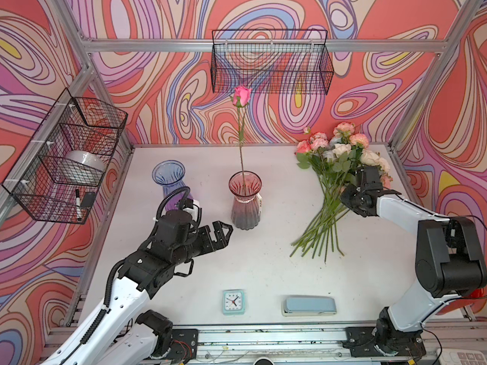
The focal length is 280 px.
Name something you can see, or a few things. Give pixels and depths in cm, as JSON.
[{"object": "pink grey glass vase", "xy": [245, 186], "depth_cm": 89.3}, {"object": "small teal alarm clock", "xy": [231, 298], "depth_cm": 80.5}]
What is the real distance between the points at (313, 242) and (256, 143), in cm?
53.6
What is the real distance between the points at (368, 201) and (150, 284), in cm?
54.8
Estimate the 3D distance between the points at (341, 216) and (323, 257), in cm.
17.3
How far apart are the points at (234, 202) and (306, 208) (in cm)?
29.3
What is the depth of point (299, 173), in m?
1.140
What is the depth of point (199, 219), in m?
0.654
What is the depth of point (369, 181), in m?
0.775
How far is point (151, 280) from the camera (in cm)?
50.9
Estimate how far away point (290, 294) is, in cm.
83.5
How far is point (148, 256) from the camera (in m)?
0.546
